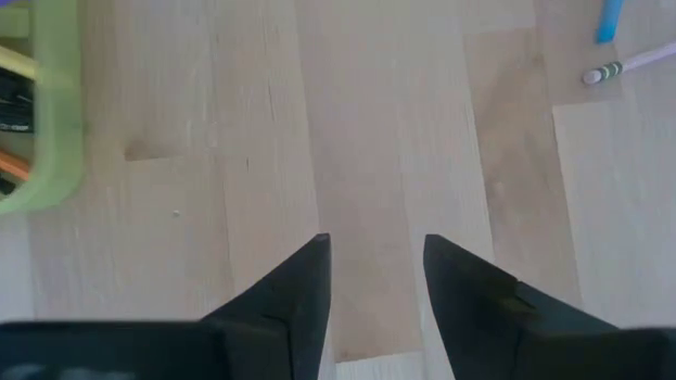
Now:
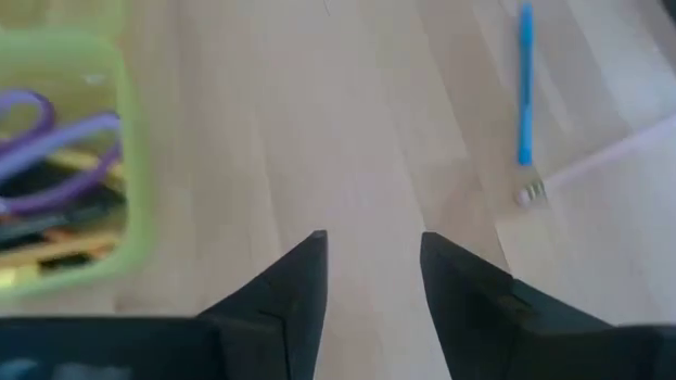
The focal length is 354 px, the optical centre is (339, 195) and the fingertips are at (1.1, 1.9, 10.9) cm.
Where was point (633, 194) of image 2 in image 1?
out of view
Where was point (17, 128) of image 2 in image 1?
out of view
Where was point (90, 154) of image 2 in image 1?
out of view
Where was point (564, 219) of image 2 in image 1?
[635, 110]
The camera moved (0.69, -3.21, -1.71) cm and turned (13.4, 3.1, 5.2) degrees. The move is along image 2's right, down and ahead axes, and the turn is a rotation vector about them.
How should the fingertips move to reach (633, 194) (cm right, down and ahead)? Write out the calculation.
In image 1: out of view, so can't triangulate
Depth by eye ≈ 26.6 cm
Right of the camera ≈ 22.4 cm
Down from the camera ≈ 0.0 cm
Offset = (right, down, depth) - fingertips = (22.4, 0.0, 26.6) - (1.1, 1.9, 10.9) = (21.3, -1.9, 15.7) cm
Between the fingers? no
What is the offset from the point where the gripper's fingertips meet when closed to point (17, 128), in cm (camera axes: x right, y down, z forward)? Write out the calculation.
In image 1: out of view, so can't triangulate
Depth by eye ≈ 19.8 cm
Right of the camera ≈ -18.3 cm
Down from the camera ≈ -3.8 cm
Offset = (right, down, depth) - fingertips = (-18.3, -3.8, 19.8) - (1.1, 1.9, 10.9) = (-19.4, -5.7, 8.9) cm
Between the fingers? no
